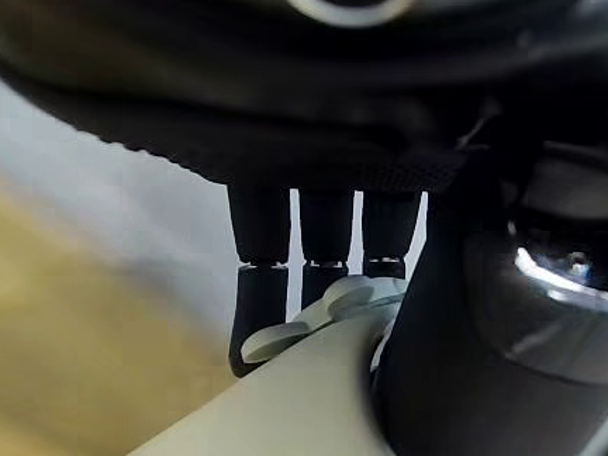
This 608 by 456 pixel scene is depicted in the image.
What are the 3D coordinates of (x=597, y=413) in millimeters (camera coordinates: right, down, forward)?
(43, 27, 55)

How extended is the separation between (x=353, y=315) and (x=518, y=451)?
0.166 ft

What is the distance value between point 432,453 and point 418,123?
5.0 centimetres

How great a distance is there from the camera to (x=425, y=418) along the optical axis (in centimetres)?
6.2

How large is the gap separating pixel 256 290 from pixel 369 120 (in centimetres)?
9.7

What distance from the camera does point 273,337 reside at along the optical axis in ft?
0.377

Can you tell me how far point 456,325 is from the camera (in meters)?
0.057

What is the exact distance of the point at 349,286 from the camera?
0.394 ft

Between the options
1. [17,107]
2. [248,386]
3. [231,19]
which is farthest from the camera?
[17,107]

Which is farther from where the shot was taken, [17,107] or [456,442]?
[17,107]

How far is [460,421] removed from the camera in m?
0.059

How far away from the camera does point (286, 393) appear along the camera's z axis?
3.13 inches

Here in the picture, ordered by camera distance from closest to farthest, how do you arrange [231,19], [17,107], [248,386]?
[231,19], [248,386], [17,107]

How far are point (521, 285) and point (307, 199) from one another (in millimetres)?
97

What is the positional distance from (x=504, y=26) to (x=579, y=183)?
2.3cm

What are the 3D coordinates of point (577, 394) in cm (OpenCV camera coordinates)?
(3.8, 2.3, 5.2)

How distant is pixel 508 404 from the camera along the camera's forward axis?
55 millimetres

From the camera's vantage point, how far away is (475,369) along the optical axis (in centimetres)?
5.6

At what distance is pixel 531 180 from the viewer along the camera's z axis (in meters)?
0.054

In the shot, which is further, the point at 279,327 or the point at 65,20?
the point at 279,327

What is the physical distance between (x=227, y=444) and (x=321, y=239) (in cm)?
8.1

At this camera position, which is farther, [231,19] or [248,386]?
[248,386]

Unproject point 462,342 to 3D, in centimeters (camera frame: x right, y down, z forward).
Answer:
(2.2, 1.6, 5.6)
